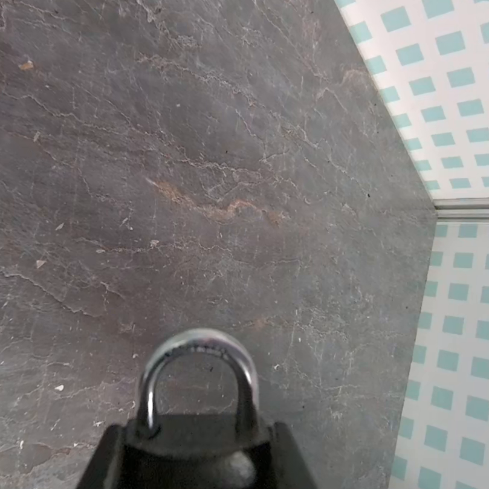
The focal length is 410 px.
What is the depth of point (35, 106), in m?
0.248
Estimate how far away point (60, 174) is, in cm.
25.9
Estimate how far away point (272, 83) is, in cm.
41.3
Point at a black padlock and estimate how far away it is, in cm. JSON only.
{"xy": [197, 459], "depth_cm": 7.8}
